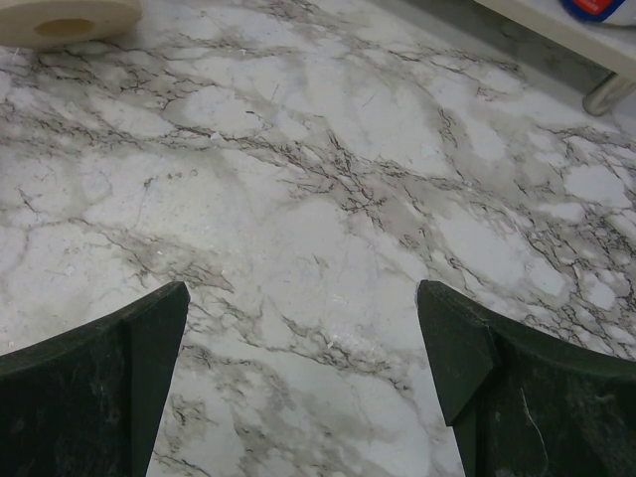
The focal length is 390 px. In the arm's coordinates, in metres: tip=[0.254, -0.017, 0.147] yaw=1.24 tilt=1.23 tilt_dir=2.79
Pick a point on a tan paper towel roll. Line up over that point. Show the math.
Tan paper towel roll: at (32, 24)
Going straight down, the gripper lands at: (294, 332)
Error right in the image ≈ -0.208 m
Error up in the image ≈ 0.230 m
Image right, in the arm's axes = (cos(yaw), sin(yaw)) = (cos(1.24), sin(1.24)) = (0.325, 0.946)
Image up, in the arm's axes = (-sin(yaw), cos(yaw)) = (-0.946, 0.325)
Move = error right * image right + error up * image up = -0.208 * (0.325, 0.946) + 0.230 * (-0.946, 0.325) = (-0.285, -0.122) m
Target = tip + move = (0.254, -0.017) + (-0.285, -0.122) = (-0.031, -0.139) m
Distance to move = sqrt((-0.285)^2 + (-0.122)^2) = 0.310 m
Lined up already (within 0.02 m)? 0.310 >= 0.02, so no
